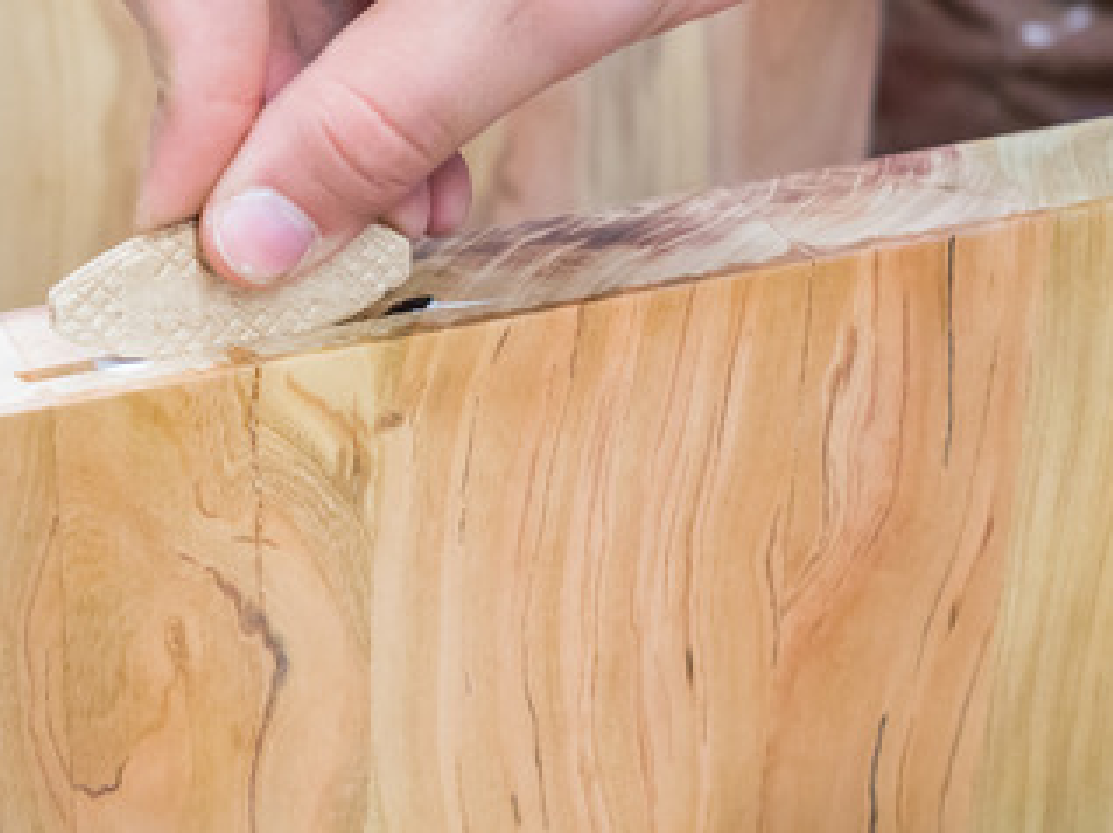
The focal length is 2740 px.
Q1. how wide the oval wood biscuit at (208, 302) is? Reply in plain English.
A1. The true width of the oval wood biscuit at (208, 302) is 0.8 in.

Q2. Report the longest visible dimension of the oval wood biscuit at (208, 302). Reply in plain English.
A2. The longest measurement of the oval wood biscuit at (208, 302) is around 2.2 in.

